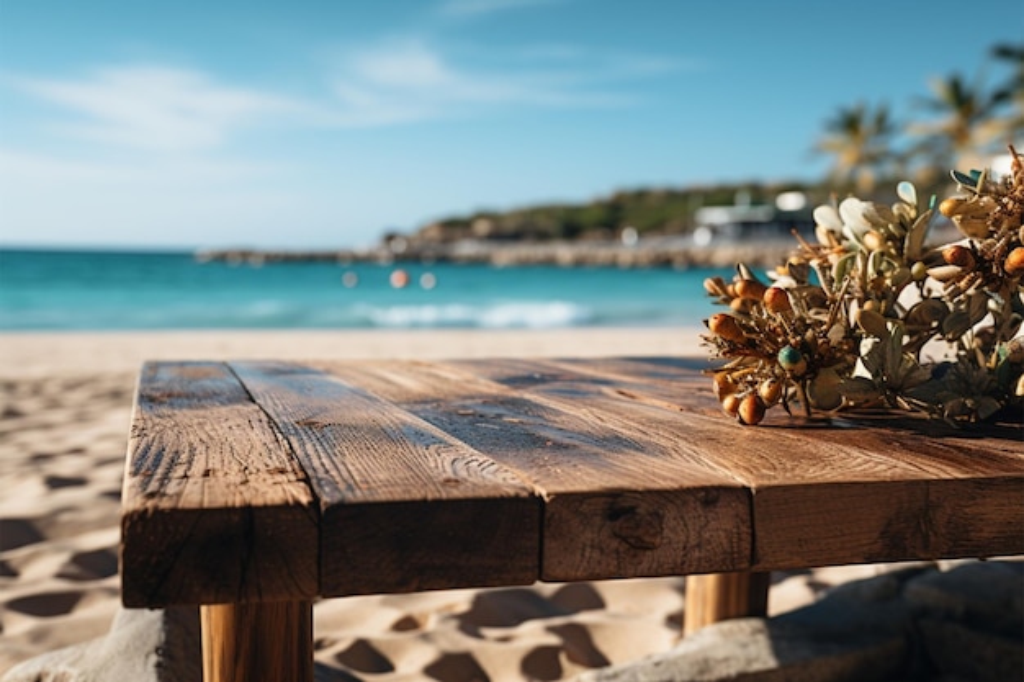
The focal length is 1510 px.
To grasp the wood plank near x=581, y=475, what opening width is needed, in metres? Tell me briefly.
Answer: 0.12 m, roughly.
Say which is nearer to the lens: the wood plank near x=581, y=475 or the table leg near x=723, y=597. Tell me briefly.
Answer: The wood plank, by the look of it.
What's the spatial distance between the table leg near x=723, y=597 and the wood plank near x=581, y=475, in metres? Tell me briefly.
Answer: The distance is about 0.56 m.
